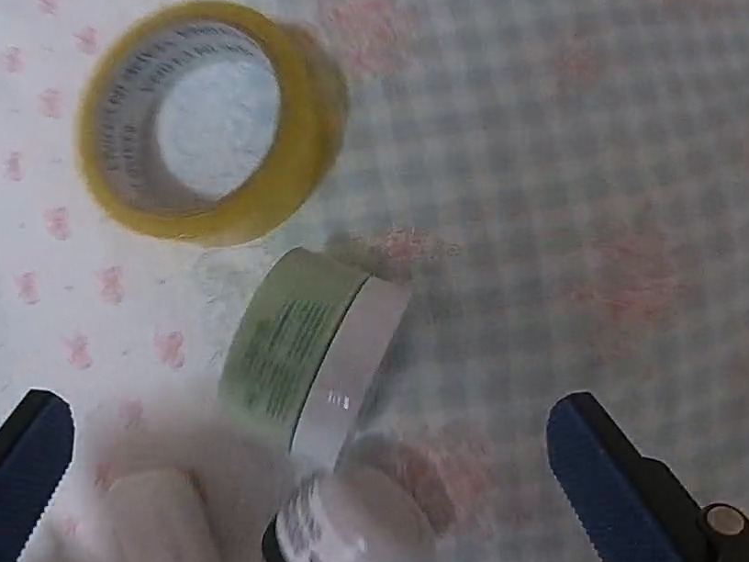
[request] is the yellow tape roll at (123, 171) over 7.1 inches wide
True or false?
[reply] False
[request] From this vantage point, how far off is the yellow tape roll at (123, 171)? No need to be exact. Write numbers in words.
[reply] Eight inches
